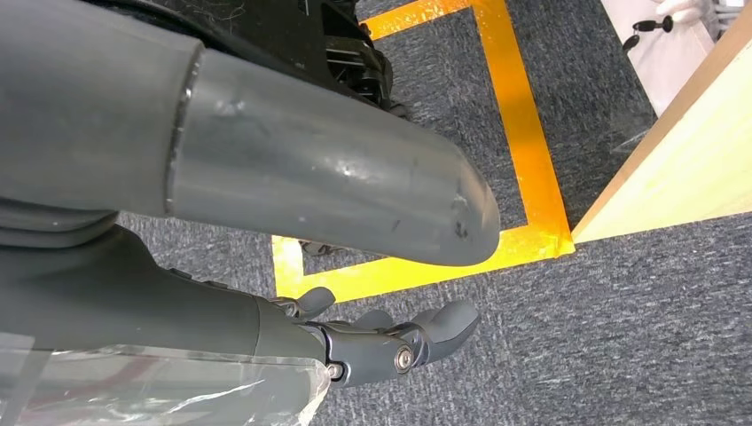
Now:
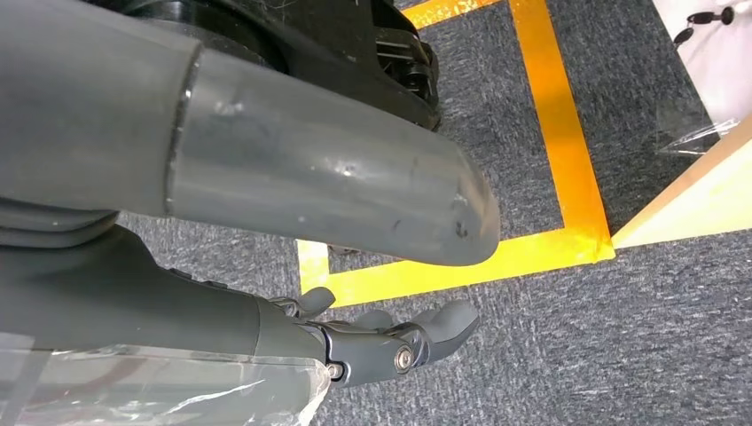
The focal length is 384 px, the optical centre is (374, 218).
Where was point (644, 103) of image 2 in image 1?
[599, 105]
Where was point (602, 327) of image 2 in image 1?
[564, 318]
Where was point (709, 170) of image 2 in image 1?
[638, 166]
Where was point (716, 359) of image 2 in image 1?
[667, 345]
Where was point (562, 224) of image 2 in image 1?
[526, 222]
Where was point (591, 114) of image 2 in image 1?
[551, 116]
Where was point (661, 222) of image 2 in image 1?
[610, 216]
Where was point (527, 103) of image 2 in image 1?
[491, 106]
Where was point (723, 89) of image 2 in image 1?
[667, 92]
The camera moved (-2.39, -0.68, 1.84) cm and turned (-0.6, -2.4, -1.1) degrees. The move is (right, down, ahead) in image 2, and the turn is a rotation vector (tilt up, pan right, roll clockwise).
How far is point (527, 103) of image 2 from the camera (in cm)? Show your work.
In image 1: (491, 106)
Lens distortion: small
With the camera's turn undone = (491, 106) rotated by (0.6, 2.4, 1.1) degrees = (511, 102)
Parallax in x = 511 - 527 = -16 px
Pixels from centre = 511 - 374 = 137 px
Depth = (focal length * move right - pixels from centre * move ahead) / parallax = (384 * (-2.39) - 137 * 1.84) / (-16) = (-917.76 - 252.08) / (-16) = -1169.84 / (-16) = 73.1 cm
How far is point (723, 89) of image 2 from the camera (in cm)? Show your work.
In image 1: (667, 92)
Lens distortion: small
With the camera's turn undone = (667, 92) rotated by (0.6, 2.4, 1.1) degrees = (697, 89)
Parallax in x = 697 - 723 = -26 px
Pixels from centre = 697 - 374 = 323 px
Depth = (focal length * move right - pixels from centre * move ahead) / parallax = (384 * (-2.39) - 323 * 1.84) / (-26) = (-917.76 - 594.32) / (-26) = -1512.08 / (-26) = 58.2 cm
